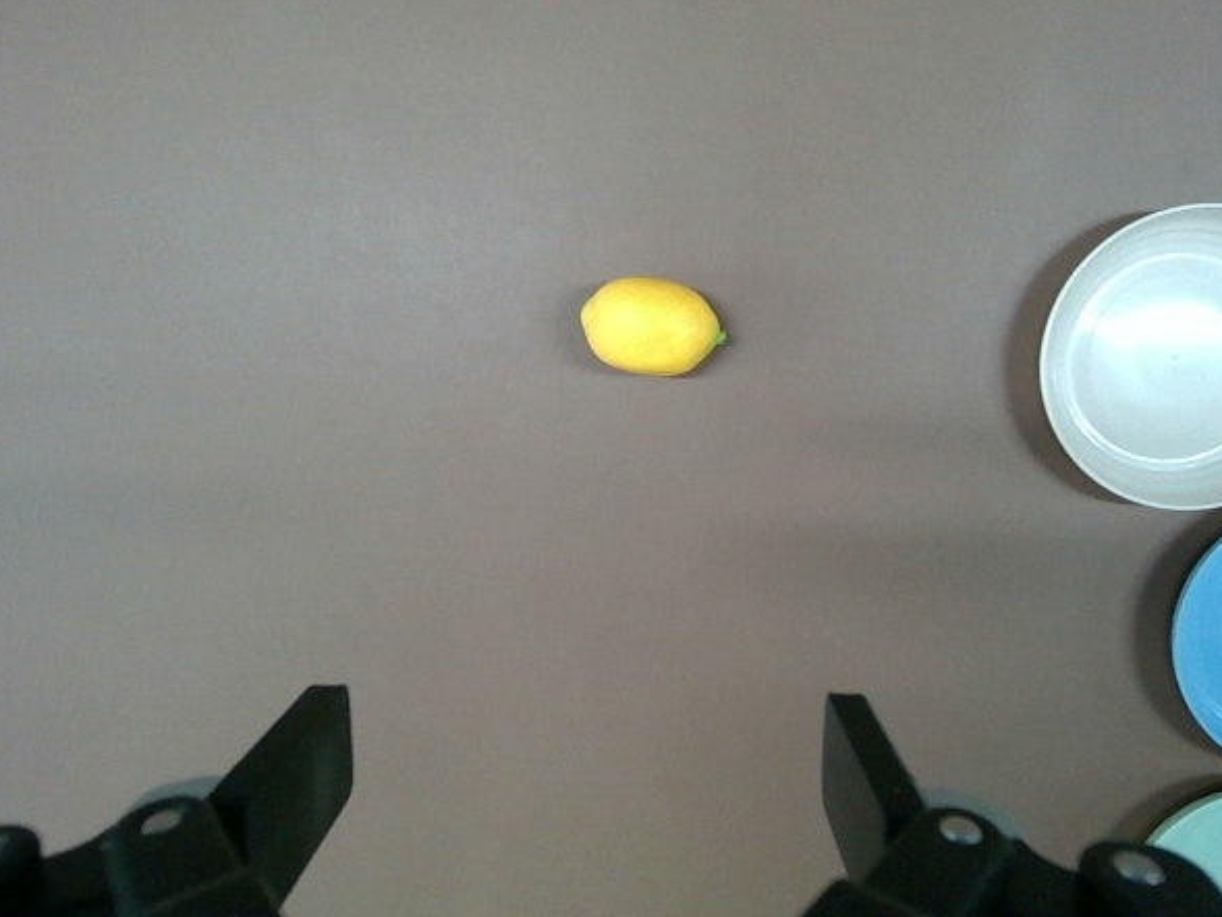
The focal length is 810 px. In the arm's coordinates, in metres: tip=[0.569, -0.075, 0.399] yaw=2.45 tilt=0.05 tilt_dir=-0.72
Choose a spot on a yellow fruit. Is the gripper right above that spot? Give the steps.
Yellow fruit: at (644, 324)
Spot straight below the gripper: (653, 466)
Offset right in the image: about -0.002 m
Offset up in the image: about 0.097 m
Image right, in the arm's axes = (cos(yaw), sin(yaw)) = (cos(2.45), sin(2.45)) = (-0.770, 0.638)
Image up, in the arm's axes = (-sin(yaw), cos(yaw)) = (-0.638, -0.770)
Move = offset right * image right + offset up * image up = -0.002 * (-0.770, 0.638) + 0.097 * (-0.638, -0.770) = (-0.060, -0.076) m
New position = tip + move = (0.569, -0.075) + (-0.060, -0.076) = (0.509, -0.151) m
Distance to move = sqrt((-0.060)^2 + (-0.076)^2) = 0.097 m
Lined up (within 0.02 m)? 0.097 >= 0.02, so no
